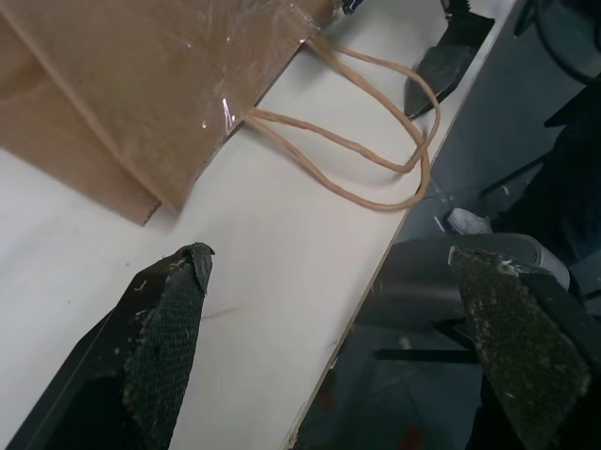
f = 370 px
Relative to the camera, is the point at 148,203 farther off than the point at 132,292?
Yes
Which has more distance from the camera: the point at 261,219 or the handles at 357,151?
The handles at 357,151
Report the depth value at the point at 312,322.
Around 14.2 centimeters
